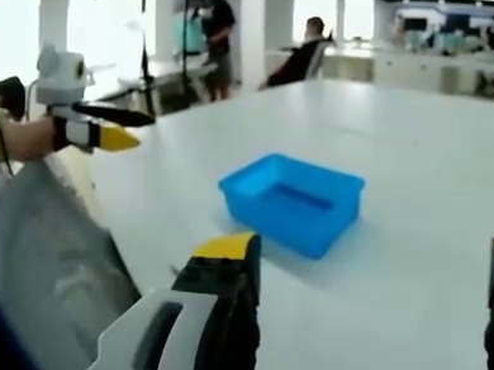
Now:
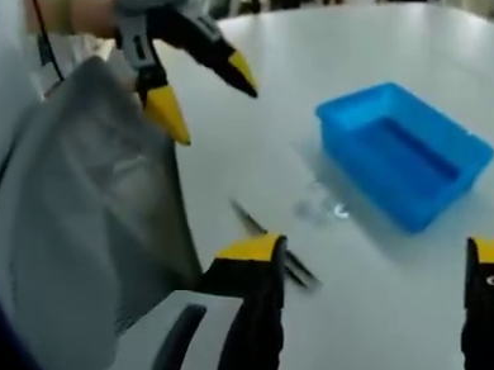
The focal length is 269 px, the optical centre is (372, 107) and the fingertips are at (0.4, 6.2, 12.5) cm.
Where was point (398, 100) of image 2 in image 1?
[283, 166]
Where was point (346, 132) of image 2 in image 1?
[247, 198]
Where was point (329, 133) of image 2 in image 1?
[233, 201]
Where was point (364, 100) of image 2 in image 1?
[255, 171]
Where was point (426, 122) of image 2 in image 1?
[308, 176]
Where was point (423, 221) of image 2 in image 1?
[323, 249]
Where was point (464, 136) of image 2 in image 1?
[338, 177]
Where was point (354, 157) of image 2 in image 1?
[257, 215]
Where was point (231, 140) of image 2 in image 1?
[155, 223]
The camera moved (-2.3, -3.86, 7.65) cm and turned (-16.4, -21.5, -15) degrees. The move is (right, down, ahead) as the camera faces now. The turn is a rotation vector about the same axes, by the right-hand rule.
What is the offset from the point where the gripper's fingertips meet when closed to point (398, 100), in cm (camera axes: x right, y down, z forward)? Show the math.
Same point in image 1: (283, 166)
Lens distortion: too large to triangulate
Estimated depth ≈ 35.2 cm
Right of the camera = (x - centre x) · depth / focal length = (398 - 372) · 35.2 / 269 = 3.4 cm
Down from the camera = (y - centre y) · depth / focal length = (100 - 107) · 35.2 / 269 = -0.9 cm
Offset = (right, down, depth) - fingertips = (3.4, -0.9, 35.2) - (0.4, 6.2, 12.5) = (3.0, -7.1, 22.7) cm
Would closing now pinch that exact spot? no
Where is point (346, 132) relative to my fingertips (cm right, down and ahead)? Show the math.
Same point in image 1: (247, 198)
Lens distortion: too large to triangulate
Estimated depth ≈ 26.7 cm
Right of the camera = (x - centre x) · depth / focal length = (346 - 372) · 26.7 / 269 = -2.6 cm
Down from the camera = (y - centre y) · depth / focal length = (132 - 107) · 26.7 / 269 = 2.5 cm
Offset = (right, down, depth) - fingertips = (-2.6, 2.5, 26.7) - (0.4, 6.2, 12.5) = (-3.0, -3.7, 14.2) cm
Would closing now pinch that exact spot? no
